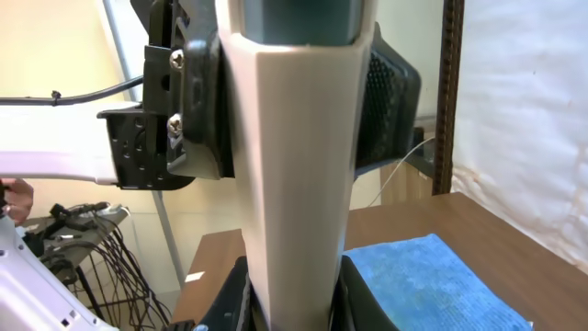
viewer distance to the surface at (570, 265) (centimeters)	58.9
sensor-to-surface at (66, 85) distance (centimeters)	124.5
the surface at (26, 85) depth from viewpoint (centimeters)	122.4
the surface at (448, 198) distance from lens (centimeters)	90.3
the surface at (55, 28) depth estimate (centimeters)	118.0
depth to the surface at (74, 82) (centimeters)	124.7
